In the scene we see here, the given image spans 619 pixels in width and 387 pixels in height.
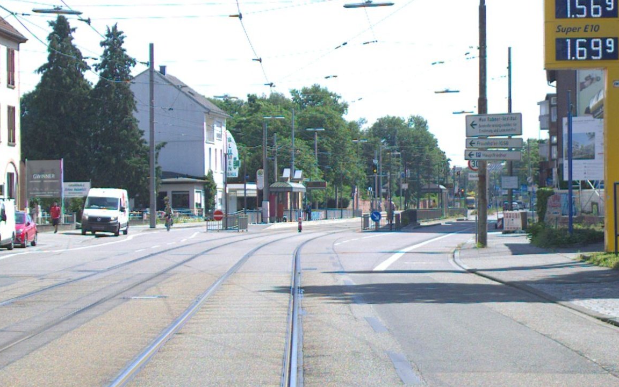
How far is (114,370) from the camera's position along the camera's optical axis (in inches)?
686

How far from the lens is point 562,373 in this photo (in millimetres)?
16620

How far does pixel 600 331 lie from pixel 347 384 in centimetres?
719

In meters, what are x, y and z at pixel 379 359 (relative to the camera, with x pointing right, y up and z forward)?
(0.69, -1.64, 18.28)

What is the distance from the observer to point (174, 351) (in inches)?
782

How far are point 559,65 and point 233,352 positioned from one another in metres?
26.1

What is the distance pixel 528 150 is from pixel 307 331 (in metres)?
38.7

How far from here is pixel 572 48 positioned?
1739 inches

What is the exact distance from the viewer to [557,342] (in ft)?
66.4

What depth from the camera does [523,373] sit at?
54.8 feet

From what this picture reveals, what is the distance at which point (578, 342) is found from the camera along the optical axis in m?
20.1

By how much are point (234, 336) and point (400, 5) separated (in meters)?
41.2

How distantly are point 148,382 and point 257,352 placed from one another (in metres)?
3.21

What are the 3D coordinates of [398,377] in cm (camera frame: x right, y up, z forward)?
(79, -164, 1643)

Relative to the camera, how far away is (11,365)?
18.1 metres

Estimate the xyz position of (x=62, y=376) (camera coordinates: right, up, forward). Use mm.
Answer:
(-2251, -1657, 16766)

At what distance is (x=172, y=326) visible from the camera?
23.6 m
